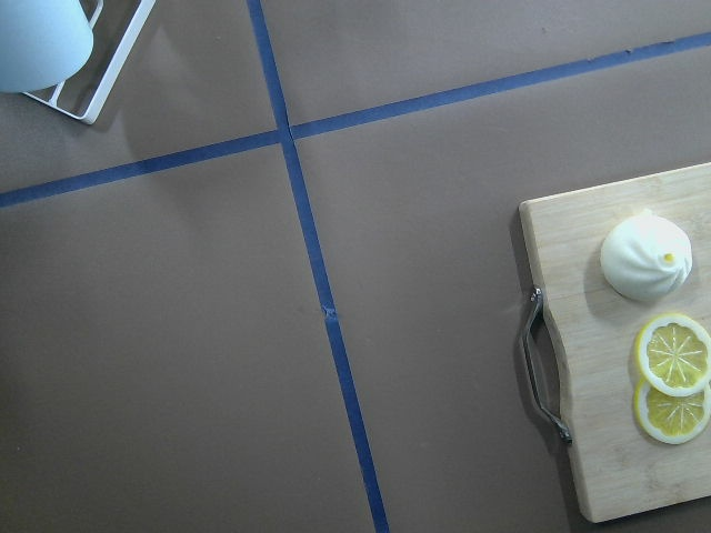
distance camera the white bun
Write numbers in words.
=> Thirty-four centimetres
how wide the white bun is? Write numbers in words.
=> Six centimetres
